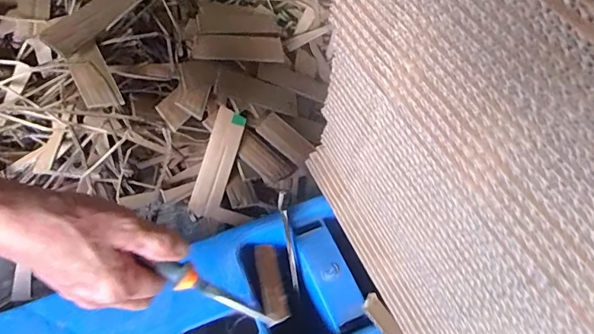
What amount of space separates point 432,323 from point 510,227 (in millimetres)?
172

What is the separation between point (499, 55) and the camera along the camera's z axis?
0.162 meters

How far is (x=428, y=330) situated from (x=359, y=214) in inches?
4.11

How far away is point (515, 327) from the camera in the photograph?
0.237m

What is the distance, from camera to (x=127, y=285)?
0.900 ft

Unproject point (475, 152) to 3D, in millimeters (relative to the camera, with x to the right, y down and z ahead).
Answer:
(79, -7, 197)

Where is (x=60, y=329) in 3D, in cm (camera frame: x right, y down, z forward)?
(-19.9, 13.7, 35.7)

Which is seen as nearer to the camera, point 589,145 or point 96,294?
point 589,145

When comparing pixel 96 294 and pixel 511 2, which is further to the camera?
pixel 96 294

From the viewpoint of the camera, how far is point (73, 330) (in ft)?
1.177

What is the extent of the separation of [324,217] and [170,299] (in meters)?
0.167

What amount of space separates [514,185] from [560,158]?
0.027m

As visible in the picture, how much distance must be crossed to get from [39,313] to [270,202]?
30.3 cm

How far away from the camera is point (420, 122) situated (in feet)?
0.731

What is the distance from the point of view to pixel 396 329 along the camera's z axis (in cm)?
37.5

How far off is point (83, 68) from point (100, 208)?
0.892ft

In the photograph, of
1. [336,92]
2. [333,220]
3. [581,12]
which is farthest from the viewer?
[333,220]

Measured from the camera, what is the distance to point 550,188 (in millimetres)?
170

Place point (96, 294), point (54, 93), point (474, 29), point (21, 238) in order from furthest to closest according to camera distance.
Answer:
point (54, 93)
point (96, 294)
point (21, 238)
point (474, 29)

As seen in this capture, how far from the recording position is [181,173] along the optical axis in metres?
0.590

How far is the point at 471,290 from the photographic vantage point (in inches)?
10.33

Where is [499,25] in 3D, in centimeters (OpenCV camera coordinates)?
(7.1, -5.0, 15.5)

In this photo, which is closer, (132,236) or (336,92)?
(132,236)
